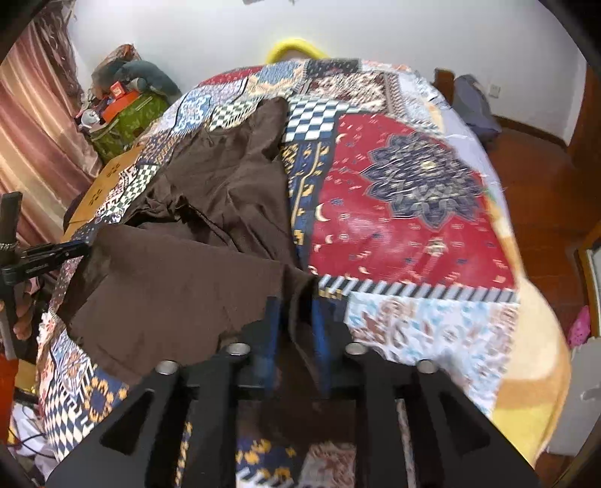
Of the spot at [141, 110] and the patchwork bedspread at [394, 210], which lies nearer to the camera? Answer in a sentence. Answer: That would be the patchwork bedspread at [394, 210].
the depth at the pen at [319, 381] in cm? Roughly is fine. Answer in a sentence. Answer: This photo doesn't show any pen.
